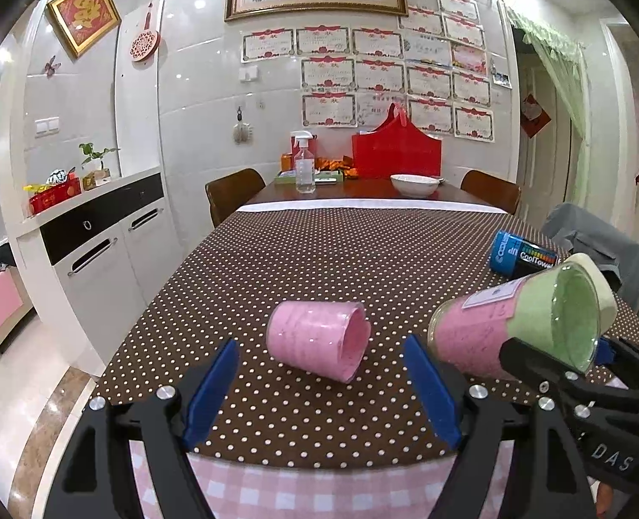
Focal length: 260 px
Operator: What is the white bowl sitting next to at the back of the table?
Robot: The white bowl is next to a red bag.
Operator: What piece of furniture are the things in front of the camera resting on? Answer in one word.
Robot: Table
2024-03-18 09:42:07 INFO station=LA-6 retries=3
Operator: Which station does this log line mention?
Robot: The log line mentions station LA-6.
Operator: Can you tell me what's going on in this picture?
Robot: Black gripper jaws with blue pads reach over a table with a brown polka-dot cover, where a pink cylinder, a pink and green container and a blue can lie on their sides, with certificates on the wall behind.
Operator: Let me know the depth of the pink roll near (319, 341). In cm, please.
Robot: 18.6
